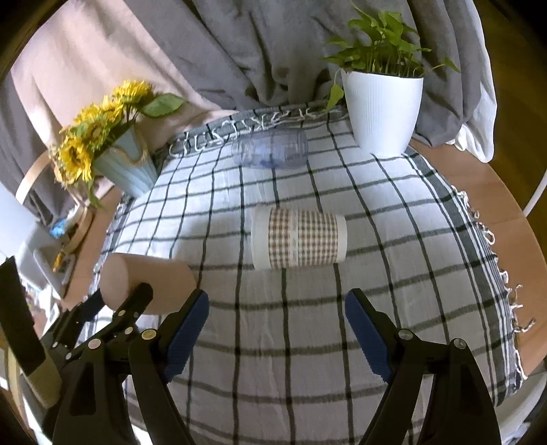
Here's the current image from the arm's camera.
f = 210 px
**Question:** From this vantage point, how far off is the sunflower vase seen at (123, 168)? A rough figure will do.
**Answer:** 356 mm.

**Question:** What's the depth of the point at (441, 140) in this frame? A rough figure will do.
**Answer:** 298 mm.

**Question:** Give me the range from the camera to the point at (258, 242). A rough figure will do.
**Answer:** 199 mm.

